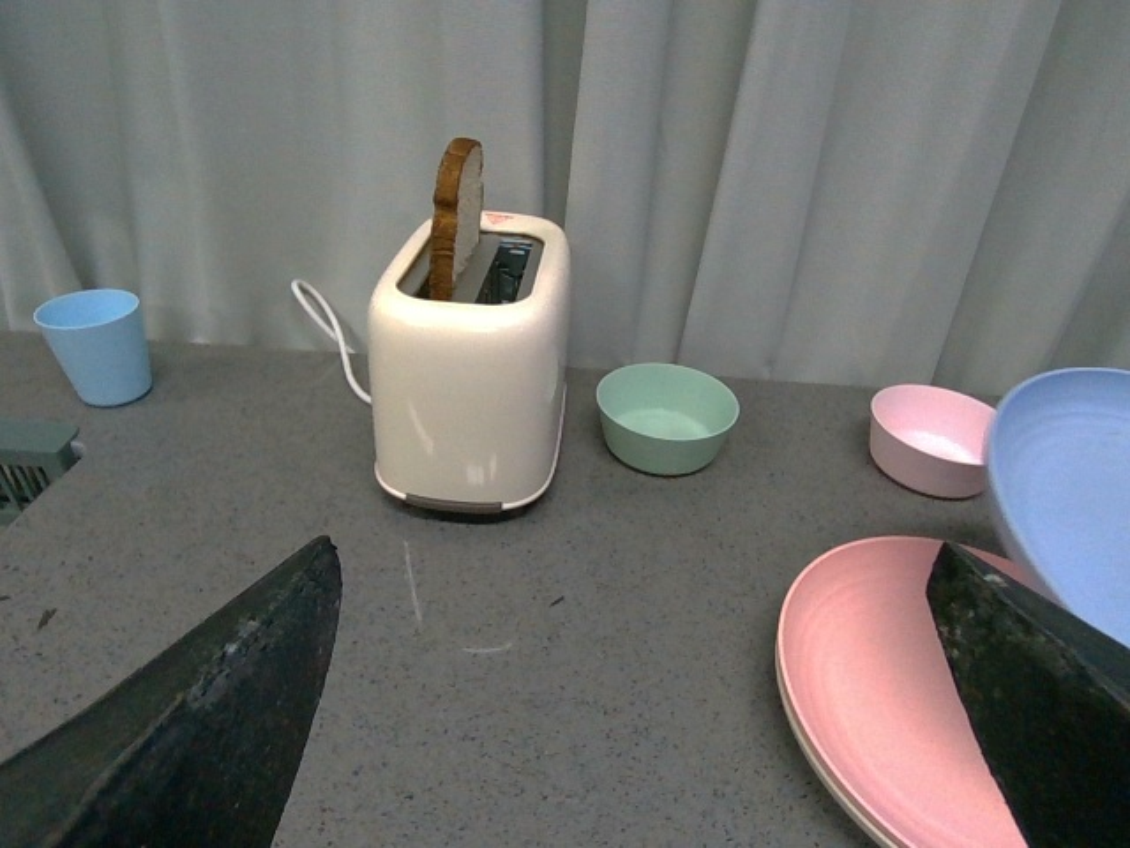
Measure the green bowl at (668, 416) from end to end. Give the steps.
Actual size ≈ 11.4 cm
Opposite edges: (601, 418), (737, 418)
Apparent size = 737 - 601 = 136 px
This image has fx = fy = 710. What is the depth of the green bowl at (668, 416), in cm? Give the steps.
Depth = focal length × actual size / apparent size = 710 × 11.4 / 136 = 59.5 cm
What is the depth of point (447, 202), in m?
0.440
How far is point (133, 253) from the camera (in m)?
0.700
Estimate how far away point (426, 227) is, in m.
0.540
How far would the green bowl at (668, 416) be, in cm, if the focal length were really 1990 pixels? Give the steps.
Depth = focal length × actual size / apparent size = 1990 × 11.4 / 136 = 166.8 cm
